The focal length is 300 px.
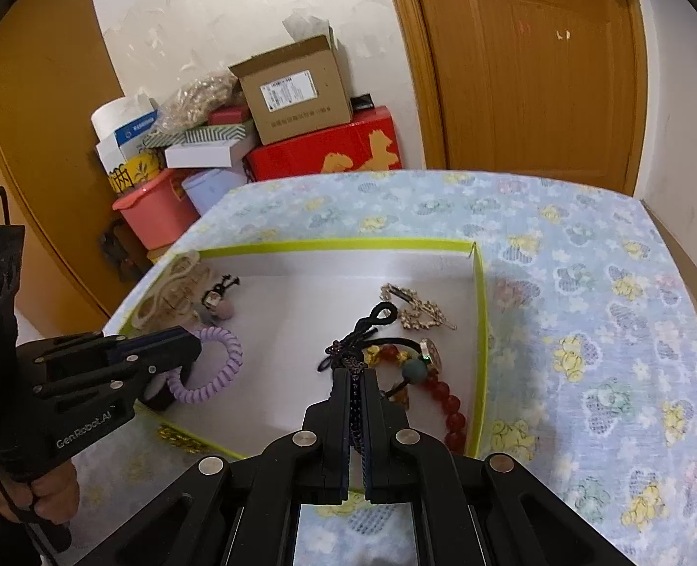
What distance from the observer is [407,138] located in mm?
841

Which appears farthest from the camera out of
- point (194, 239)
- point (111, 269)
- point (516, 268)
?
point (111, 269)

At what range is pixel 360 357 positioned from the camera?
162 mm

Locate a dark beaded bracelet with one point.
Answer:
[356,405]

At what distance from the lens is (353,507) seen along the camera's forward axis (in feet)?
0.37

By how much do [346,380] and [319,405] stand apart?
18 millimetres

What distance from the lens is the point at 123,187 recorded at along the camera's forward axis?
2.194ft

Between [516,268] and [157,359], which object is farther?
[516,268]

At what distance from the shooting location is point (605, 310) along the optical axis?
14.7 centimetres

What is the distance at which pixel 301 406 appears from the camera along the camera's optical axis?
0.517 feet

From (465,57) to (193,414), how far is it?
3.072ft

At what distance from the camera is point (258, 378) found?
0.18 meters

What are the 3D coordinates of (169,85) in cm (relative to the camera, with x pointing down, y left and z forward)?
(-66.7, 58.9, 70.6)

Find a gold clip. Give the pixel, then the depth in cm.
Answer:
(417, 307), 18.1 cm

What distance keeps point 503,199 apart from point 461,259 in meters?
0.13

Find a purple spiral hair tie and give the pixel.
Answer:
[217,366]

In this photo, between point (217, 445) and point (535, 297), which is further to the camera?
point (535, 297)

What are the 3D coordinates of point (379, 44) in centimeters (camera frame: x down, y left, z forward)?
(-66.8, -8.3, 64.1)

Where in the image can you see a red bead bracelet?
(452,405)

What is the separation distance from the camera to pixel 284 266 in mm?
240

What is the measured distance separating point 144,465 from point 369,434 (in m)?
0.18
